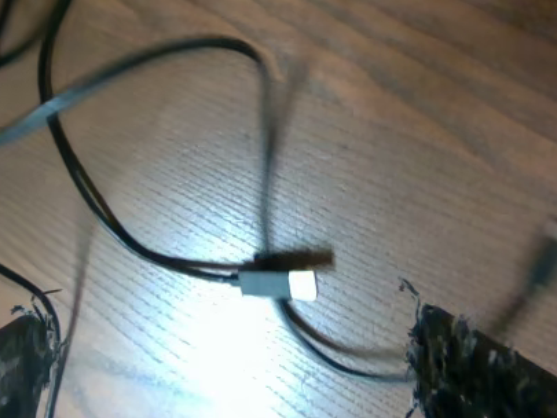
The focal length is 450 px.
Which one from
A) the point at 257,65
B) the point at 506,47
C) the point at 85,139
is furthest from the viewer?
the point at 85,139

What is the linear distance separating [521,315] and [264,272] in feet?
0.39

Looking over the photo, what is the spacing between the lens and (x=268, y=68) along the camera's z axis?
0.22 metres

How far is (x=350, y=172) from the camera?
0.22m

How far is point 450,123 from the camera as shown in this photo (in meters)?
0.21

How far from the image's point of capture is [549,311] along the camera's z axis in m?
0.21

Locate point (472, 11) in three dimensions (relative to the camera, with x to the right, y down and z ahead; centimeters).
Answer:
(8.1, -8.4, 19.9)

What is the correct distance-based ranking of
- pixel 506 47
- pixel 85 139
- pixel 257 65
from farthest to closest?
1. pixel 85 139
2. pixel 257 65
3. pixel 506 47

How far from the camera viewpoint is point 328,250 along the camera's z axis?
0.751 feet

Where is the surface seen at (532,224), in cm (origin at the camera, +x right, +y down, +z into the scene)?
(10.8, 0.7, 20.8)

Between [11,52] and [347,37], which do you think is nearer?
[347,37]

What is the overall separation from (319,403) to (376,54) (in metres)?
0.18

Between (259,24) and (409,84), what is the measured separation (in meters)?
0.08

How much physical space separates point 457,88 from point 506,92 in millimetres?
19

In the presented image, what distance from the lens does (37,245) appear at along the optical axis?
0.27 meters

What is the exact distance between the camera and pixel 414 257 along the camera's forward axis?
8.69 inches

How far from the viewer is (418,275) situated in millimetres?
222

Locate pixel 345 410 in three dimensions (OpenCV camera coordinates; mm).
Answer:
(34, 105, 241)

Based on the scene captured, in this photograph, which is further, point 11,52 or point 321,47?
point 11,52

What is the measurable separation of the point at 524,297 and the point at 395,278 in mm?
54

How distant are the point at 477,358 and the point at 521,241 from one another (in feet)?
0.48

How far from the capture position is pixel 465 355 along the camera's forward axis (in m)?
0.08

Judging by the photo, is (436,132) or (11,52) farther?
(11,52)
